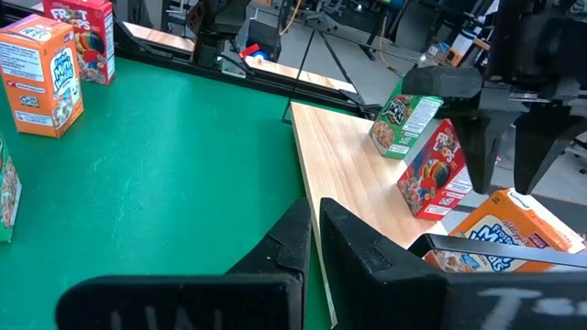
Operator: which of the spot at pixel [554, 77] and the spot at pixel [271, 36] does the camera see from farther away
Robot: The spot at pixel [271, 36]
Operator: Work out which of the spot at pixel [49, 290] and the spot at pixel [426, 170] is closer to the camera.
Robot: The spot at pixel [49, 290]
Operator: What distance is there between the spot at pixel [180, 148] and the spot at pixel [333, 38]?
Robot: About 168.6 inches
